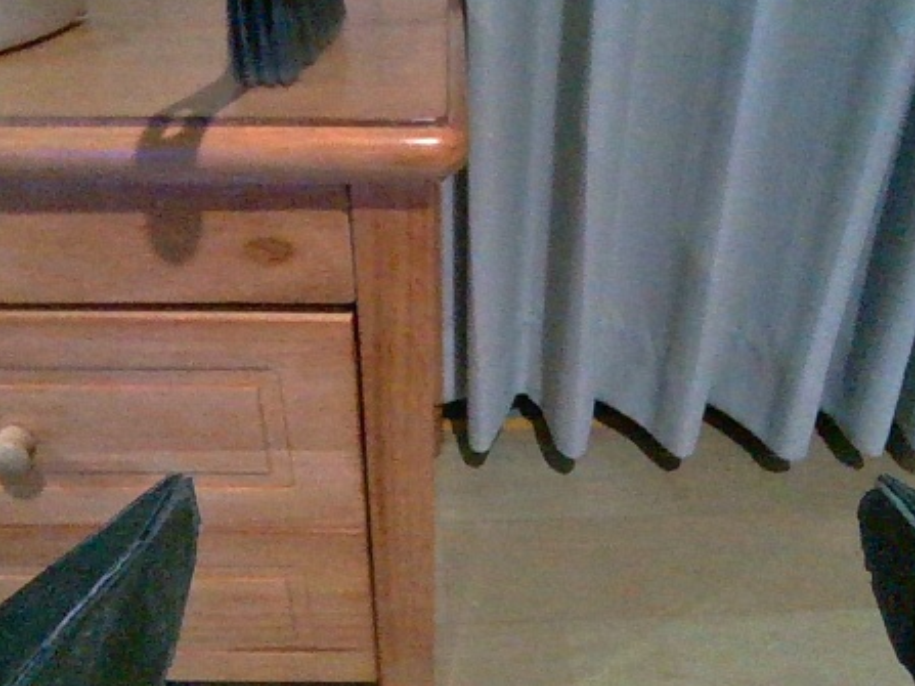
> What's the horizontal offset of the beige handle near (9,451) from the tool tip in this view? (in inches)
9.9 in left
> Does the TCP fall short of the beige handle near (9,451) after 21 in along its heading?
no
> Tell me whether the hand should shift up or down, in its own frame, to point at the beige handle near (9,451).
down
